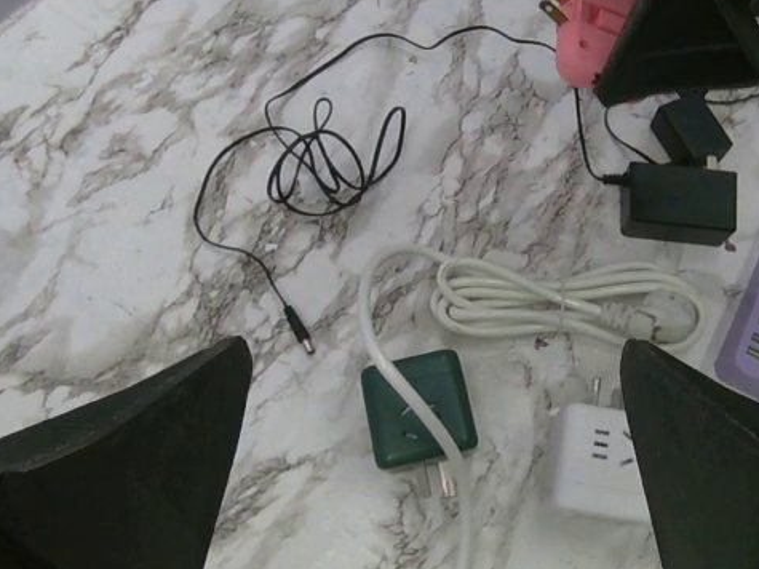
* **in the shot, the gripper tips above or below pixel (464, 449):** above
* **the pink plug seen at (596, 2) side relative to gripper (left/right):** right
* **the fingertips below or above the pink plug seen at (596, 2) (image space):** below
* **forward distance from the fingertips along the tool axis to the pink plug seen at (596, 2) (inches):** 8.7
